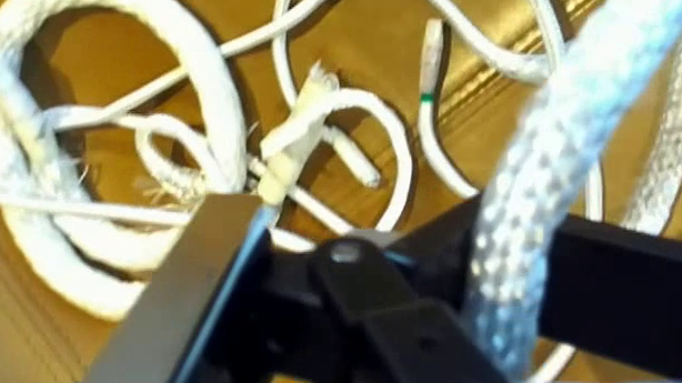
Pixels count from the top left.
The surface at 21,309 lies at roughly 39.6cm from the camera.
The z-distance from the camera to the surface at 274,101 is 36.6cm.
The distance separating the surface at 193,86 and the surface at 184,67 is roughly 1.0cm.
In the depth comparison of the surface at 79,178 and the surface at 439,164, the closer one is the surface at 439,164.
